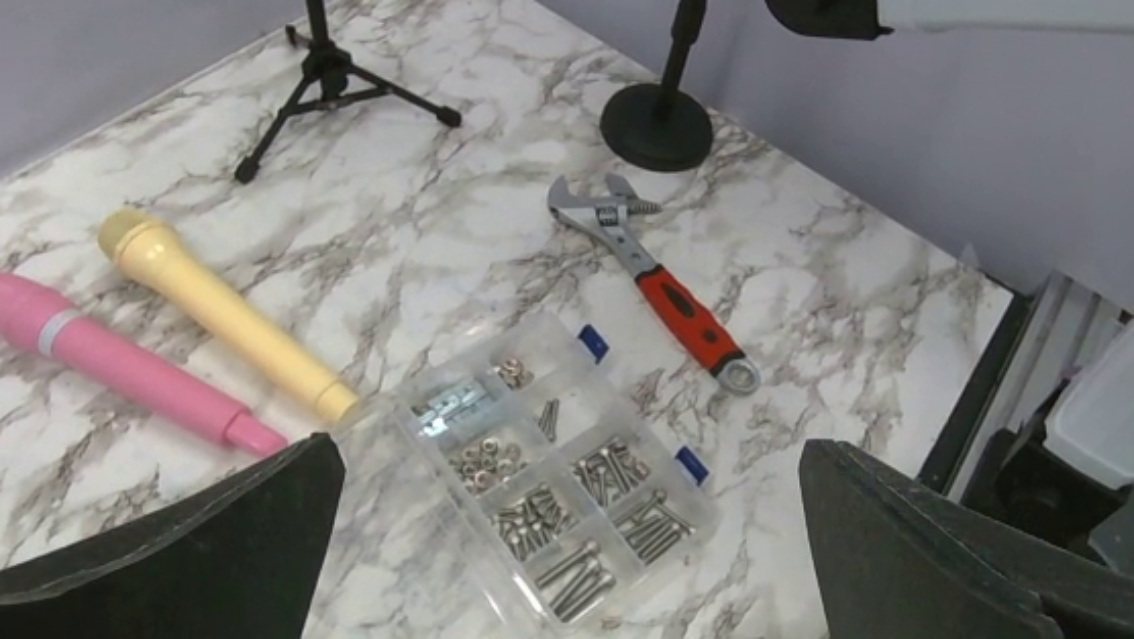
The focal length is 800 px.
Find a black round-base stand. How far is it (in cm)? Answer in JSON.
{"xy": [651, 137], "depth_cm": 75.2}
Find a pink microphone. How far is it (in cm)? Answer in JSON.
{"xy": [25, 311], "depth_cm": 52.3}
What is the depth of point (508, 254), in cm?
66.7
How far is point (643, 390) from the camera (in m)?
0.620
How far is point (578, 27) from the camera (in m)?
0.847
